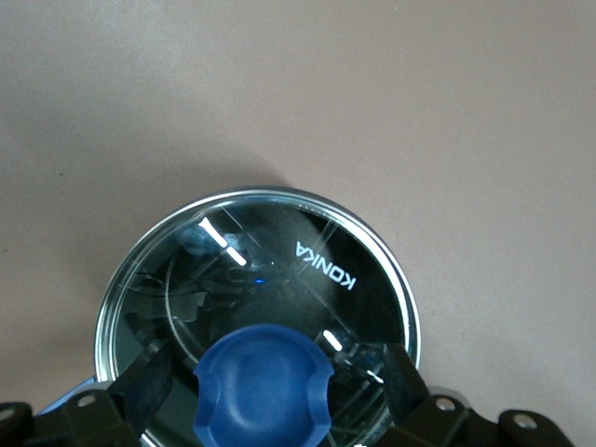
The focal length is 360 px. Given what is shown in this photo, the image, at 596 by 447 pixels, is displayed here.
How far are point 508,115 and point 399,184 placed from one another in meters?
0.10

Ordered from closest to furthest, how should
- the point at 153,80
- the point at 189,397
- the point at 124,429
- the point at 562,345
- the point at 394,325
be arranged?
the point at 124,429
the point at 394,325
the point at 189,397
the point at 153,80
the point at 562,345

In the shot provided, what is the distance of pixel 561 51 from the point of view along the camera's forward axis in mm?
277

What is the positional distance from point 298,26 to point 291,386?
0.24 metres

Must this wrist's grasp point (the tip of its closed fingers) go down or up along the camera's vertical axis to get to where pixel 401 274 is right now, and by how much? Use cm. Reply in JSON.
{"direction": "up", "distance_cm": 3.8}

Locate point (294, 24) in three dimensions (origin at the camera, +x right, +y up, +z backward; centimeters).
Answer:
(-0.4, 14.5, -25.6)

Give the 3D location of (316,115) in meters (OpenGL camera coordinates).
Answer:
(0.011, 0.082, -0.264)

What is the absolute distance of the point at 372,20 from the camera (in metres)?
0.26

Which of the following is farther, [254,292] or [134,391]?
[254,292]

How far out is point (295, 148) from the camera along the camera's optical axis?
10.42 inches

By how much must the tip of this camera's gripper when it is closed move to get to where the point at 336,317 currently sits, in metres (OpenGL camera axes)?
(0.032, 0.007, -0.058)

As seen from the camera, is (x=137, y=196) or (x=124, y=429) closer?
(x=124, y=429)

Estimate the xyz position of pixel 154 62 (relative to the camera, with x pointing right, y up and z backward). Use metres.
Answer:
(-0.102, 0.115, -0.250)

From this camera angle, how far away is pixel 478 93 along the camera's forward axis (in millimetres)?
274

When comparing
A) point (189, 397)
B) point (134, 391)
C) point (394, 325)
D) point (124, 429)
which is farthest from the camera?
point (189, 397)

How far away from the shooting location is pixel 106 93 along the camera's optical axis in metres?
0.25

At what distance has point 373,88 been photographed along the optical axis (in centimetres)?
26.6

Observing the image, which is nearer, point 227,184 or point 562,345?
point 227,184

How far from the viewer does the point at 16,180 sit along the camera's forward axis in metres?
0.25

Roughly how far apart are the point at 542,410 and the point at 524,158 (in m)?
0.21

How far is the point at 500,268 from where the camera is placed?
0.29 m

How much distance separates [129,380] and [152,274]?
8.7 centimetres

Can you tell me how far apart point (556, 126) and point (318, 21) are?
203mm

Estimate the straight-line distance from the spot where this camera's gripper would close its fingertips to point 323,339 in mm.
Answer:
69

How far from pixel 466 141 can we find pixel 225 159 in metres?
0.18

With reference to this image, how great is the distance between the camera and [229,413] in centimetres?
14.4

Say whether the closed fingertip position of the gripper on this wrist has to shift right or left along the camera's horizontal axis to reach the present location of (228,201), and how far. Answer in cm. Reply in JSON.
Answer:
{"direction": "left", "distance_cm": 2.6}
